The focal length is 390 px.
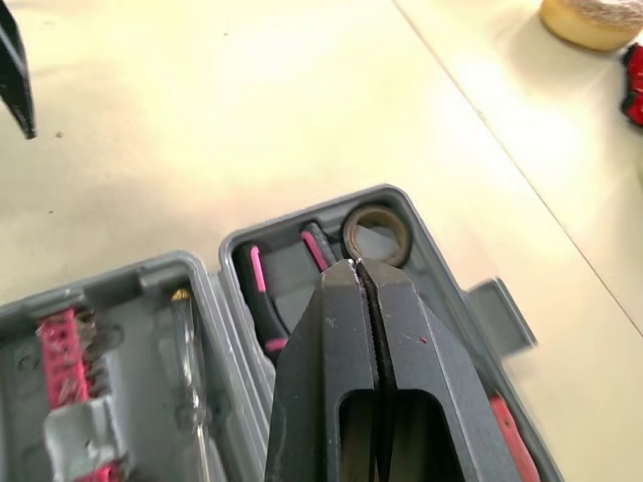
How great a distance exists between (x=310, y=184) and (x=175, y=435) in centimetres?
15.9

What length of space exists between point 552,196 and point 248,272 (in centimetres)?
22.8

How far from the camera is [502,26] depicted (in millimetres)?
358

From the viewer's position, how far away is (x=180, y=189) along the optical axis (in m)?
0.242

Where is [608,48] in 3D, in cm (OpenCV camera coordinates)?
(26.2, -18.1, 36.5)

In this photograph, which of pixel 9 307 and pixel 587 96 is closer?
pixel 9 307

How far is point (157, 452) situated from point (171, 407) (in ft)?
0.064

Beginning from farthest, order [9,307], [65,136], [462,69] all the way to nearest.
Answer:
[462,69], [65,136], [9,307]

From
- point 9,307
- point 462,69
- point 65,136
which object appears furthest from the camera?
point 462,69

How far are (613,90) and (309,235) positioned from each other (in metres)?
0.315

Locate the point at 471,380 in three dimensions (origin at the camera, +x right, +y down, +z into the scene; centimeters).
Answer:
(2.3, 2.1, 6.1)

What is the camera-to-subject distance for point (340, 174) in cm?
26.2

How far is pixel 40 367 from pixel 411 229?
0.667ft

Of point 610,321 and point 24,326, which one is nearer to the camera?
point 24,326

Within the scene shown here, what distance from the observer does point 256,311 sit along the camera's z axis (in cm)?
20.1

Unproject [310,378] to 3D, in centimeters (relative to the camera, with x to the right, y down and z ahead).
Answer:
(-0.2, 2.1, 6.1)

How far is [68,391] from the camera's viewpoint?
17.4cm

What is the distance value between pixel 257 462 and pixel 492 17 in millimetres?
403

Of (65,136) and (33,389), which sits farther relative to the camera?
(65,136)

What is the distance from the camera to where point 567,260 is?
0.879 feet

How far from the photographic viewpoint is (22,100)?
146mm

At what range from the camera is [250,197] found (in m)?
0.244

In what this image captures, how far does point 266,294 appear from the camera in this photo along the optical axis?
0.206m
